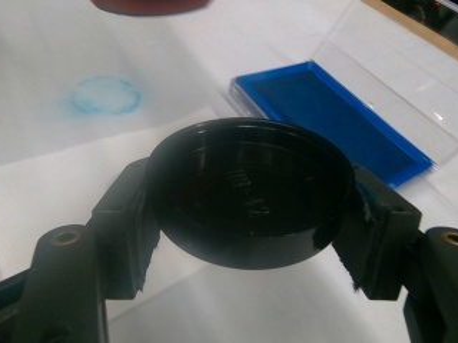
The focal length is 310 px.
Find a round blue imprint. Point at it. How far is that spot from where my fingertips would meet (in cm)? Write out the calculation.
Where the fingertips would meet: at (241, 189), depth ≈ 11.2 cm
Round blue imprint: at (105, 95), depth ≈ 23.0 cm
Ahead = object depth - fingertip depth = 23.0 - 11.2 = 11.8 cm
Right of the fingertips ≈ -9.2 cm
Down from the fingertips ≈ -6.3 cm
Total distance = sqrt(ahead^2 + right^2 + down^2) = sqrt(11.8^2 + (-9.2)^2 + (-6.3)^2) = 16.2 cm
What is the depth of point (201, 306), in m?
0.148
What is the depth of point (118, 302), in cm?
14.3
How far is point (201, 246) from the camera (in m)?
0.075
